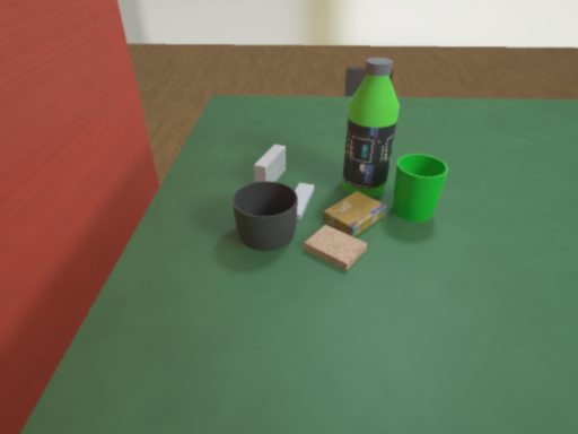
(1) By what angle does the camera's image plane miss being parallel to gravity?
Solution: approximately 36 degrees
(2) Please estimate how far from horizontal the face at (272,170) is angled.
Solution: approximately 89 degrees
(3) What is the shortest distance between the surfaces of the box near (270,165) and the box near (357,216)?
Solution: approximately 0.099 meters
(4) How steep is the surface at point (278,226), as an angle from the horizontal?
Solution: approximately 88 degrees
